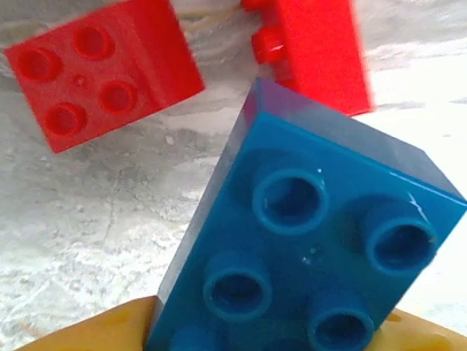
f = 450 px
Input: If you widened the canvas to add room next to the red lego at (x=115, y=66) on the side away from the blue lego at (x=322, y=213), which edge would you extend, left or right?
Output: left
Input: If this image were rotated a full 360 degrees, on which side of the blue lego at (x=322, y=213) would the red lego at (x=115, y=66) be, right or left?
Output: left
Input: Towing the red lego at (x=115, y=66) and the blue lego at (x=322, y=213) away from the lens together, is the blue lego at (x=322, y=213) the trailing one?
Output: yes
Input: Which wording, closer to or farther from, turns 'the blue lego at (x=322, y=213) is ___ the lens than the red lego at (x=115, y=66)' into a correct statement?
Output: closer to
